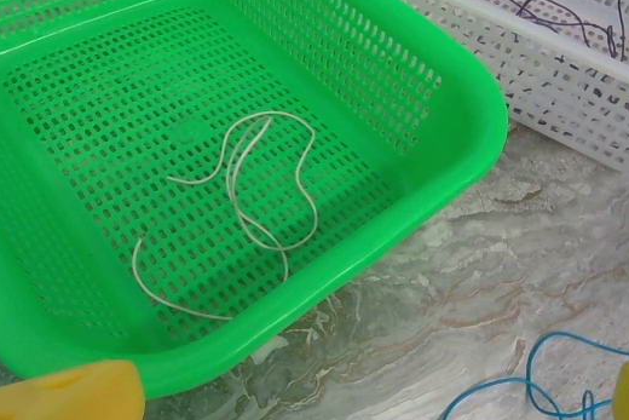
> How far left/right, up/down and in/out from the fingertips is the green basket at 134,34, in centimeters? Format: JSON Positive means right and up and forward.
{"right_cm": -20.2, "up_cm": 3.5, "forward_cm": 34.7}
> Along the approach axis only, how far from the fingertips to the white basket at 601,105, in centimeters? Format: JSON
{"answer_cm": 24.5}
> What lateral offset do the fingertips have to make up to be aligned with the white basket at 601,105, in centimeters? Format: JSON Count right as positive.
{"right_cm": 15.0}
